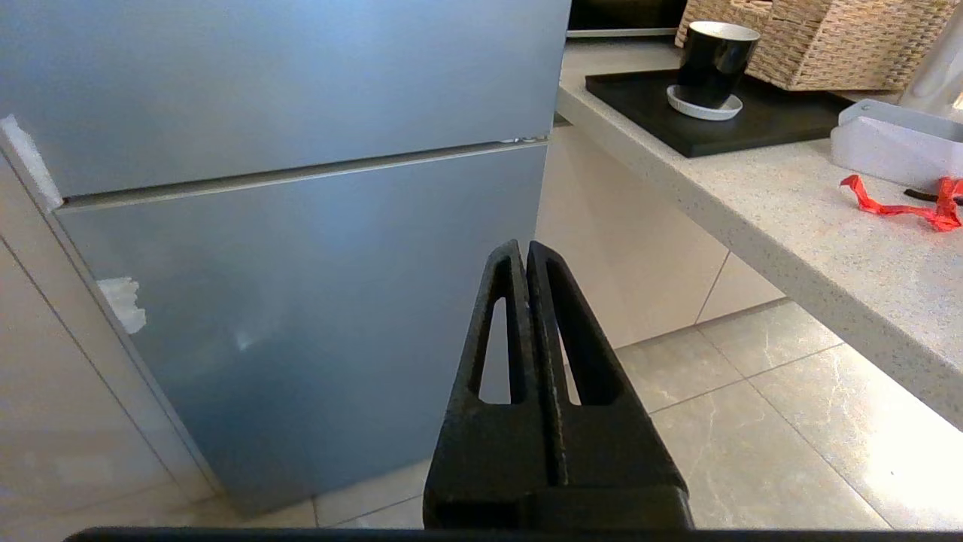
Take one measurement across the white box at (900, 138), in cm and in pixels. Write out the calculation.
True size ≈ 8.9 cm
Edges: (889, 181), (909, 109)
Size in pixels = √((909 − 889)² + (181 − 109)²) = 75 px
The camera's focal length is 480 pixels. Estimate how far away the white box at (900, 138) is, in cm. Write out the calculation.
Distance = focal length × true size / size in pixels = 480 × 8.9 / 75 = 57.0 cm
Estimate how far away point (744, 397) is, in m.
1.283
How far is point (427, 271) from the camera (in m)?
0.721
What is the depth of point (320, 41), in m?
0.479
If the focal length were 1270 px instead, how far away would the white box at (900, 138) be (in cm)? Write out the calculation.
Distance = focal length × true size / size in pixels = 1270 × 8.9 / 75 = 150.7 cm
